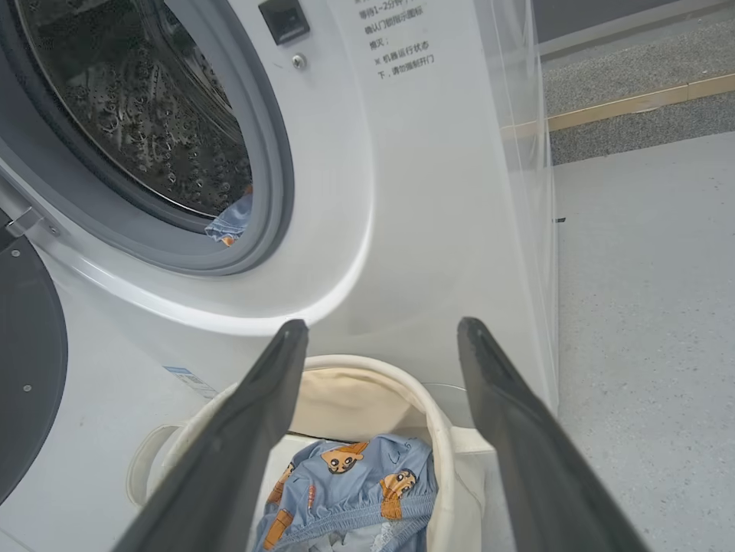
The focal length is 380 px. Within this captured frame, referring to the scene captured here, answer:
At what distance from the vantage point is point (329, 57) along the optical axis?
0.697 feet

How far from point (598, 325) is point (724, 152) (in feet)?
1.567

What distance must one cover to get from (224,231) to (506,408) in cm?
36.7

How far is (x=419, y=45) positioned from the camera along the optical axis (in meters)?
0.178

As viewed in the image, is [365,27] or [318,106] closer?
[365,27]

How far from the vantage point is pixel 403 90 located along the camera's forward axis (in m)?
0.195

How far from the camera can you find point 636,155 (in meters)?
0.771

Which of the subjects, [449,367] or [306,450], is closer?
[449,367]

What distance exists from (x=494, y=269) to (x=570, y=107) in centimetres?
69.9

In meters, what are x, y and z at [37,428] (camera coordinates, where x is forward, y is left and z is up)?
(0.436, 0.382, -0.176)

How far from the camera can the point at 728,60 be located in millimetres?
681

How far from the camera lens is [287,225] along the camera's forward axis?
13.00 inches

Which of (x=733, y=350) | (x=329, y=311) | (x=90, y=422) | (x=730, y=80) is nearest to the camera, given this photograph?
(x=329, y=311)

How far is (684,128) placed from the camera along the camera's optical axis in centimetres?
72.8

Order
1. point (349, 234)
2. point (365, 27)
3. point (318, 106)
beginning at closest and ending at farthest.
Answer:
point (365, 27) < point (318, 106) < point (349, 234)

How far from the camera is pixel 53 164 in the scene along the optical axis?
407 mm

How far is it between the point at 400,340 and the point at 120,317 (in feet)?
1.374

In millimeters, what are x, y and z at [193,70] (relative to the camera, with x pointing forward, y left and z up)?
(664, 307, 359)

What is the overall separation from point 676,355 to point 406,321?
0.382m

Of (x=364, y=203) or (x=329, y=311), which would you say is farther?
(x=329, y=311)

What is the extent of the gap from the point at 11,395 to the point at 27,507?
565 millimetres

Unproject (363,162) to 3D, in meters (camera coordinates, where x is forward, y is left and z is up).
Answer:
(0.245, 0.004, 0.073)

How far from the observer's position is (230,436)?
0.070 metres
